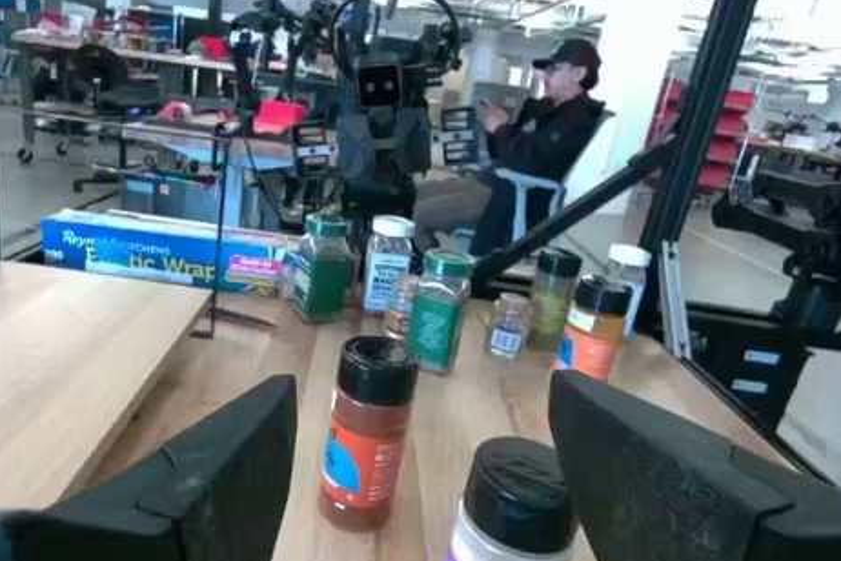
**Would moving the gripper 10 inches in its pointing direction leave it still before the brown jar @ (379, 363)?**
no

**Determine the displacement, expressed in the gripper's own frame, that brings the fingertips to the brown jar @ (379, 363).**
The gripper should go 0.1 inches to the left, 3.3 inches down and 7.1 inches forward.

